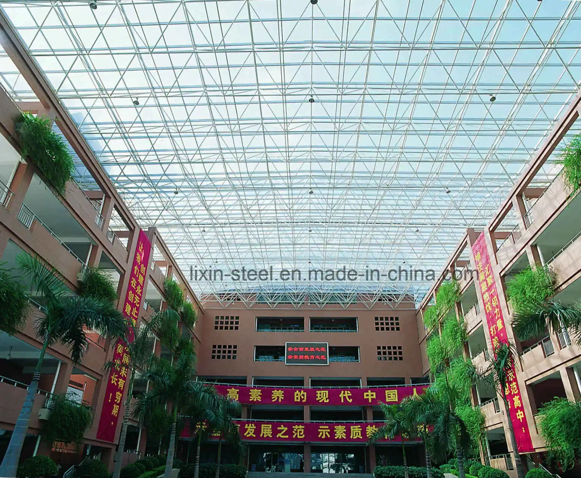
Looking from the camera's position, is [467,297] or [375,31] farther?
[467,297]

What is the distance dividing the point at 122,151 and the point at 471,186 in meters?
20.6

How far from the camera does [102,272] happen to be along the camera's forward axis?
2320cm

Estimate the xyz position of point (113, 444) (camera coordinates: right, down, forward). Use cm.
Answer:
(-904, 1049, 2383)

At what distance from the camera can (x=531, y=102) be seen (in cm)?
2370

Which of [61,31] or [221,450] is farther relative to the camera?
[221,450]

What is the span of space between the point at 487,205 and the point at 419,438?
53.7 feet

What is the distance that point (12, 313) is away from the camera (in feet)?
41.6

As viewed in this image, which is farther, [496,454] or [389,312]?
[389,312]

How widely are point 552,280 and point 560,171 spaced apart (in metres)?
4.79

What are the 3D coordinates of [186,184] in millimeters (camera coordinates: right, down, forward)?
(-6634, -3448, 29688)

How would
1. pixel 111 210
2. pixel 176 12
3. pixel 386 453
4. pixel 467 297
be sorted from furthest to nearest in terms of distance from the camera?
pixel 386 453 → pixel 467 297 → pixel 111 210 → pixel 176 12

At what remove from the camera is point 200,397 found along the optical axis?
22672 millimetres

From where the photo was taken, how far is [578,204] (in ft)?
63.8

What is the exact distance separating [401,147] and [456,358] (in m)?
13.7

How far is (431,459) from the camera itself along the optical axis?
27828 millimetres

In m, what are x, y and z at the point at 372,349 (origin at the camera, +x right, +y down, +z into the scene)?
(7.03, 9.45, 39.94)

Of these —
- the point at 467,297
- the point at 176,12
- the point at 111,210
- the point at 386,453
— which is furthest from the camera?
the point at 386,453

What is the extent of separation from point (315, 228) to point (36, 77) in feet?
73.1

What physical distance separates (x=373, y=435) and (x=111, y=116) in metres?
24.3

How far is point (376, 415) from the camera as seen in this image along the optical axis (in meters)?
39.1

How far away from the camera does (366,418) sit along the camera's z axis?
3653 cm

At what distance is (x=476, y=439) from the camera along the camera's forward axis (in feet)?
85.0
